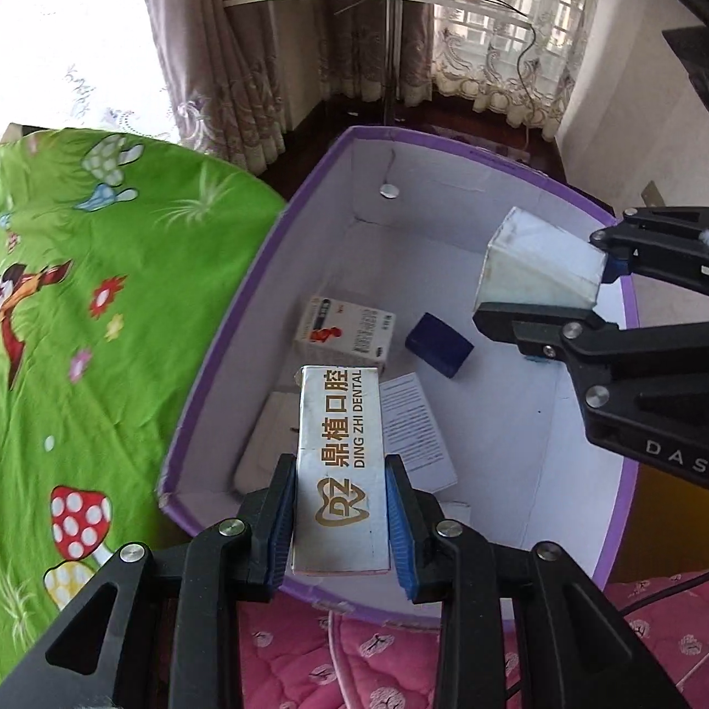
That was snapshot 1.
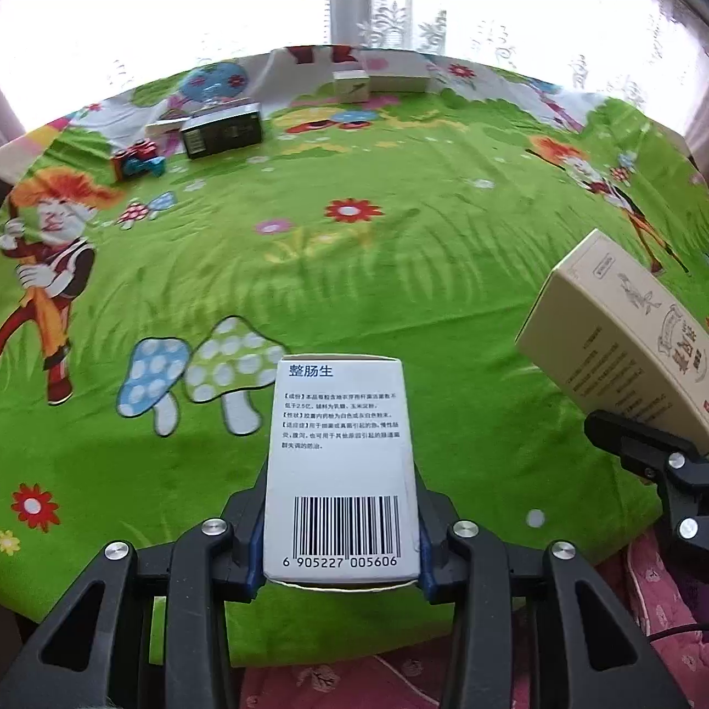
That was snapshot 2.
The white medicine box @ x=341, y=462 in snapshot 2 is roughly 4.0 centimetres across.
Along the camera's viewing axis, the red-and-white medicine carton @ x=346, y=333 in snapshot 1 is 23.9 centimetres out.
